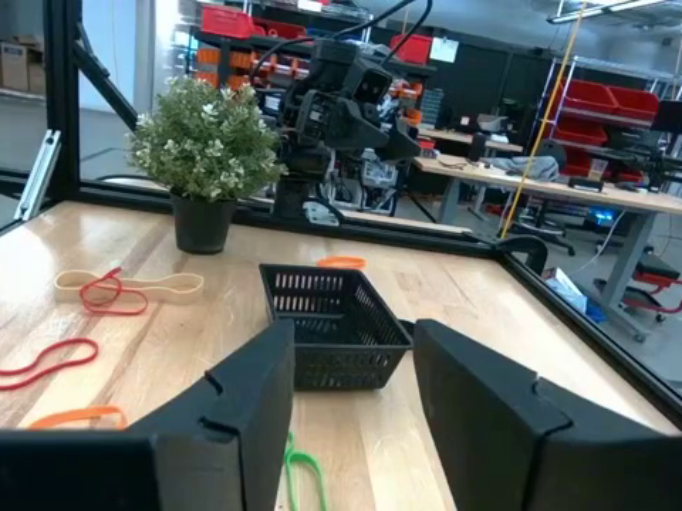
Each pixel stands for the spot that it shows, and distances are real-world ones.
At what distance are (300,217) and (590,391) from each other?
38.3cm

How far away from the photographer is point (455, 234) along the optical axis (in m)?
0.69

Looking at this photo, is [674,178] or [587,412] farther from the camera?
[674,178]

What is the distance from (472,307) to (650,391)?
168 millimetres

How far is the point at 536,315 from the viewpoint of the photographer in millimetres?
520

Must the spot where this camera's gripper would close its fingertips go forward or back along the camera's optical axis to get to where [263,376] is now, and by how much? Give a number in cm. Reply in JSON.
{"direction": "back", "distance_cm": 3.6}

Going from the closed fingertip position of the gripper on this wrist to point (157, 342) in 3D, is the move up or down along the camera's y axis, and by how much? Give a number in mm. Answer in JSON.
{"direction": "down", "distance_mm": 45}

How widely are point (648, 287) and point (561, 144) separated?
113.7 centimetres

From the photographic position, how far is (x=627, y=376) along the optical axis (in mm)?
444

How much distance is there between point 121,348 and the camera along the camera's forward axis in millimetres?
316

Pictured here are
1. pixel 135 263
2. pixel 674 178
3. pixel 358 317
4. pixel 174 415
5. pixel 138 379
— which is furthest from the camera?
pixel 674 178

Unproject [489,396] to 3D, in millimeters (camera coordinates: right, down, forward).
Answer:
(23, 22, 72)

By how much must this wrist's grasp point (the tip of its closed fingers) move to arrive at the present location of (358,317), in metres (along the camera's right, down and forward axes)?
(0.012, 0.033, 0.282)

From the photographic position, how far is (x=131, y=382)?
290 mm

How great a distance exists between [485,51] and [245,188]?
3360 millimetres

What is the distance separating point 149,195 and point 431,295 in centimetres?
37.1

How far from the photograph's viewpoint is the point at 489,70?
3357 mm

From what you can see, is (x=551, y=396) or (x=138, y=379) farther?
(x=138, y=379)

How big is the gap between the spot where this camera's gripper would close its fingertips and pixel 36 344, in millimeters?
285

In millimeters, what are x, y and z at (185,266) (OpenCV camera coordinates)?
(-153, 10, 443)

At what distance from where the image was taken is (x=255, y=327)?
0.38 meters

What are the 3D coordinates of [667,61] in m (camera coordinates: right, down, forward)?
(2.573, -1.537, 3.835)

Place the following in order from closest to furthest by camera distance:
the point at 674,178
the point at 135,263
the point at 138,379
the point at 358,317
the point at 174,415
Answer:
the point at 174,415 → the point at 138,379 → the point at 358,317 → the point at 135,263 → the point at 674,178

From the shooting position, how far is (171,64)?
136.23 inches

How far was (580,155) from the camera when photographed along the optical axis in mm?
2594

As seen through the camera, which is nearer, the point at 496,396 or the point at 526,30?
the point at 496,396

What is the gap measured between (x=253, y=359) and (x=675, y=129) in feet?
12.75
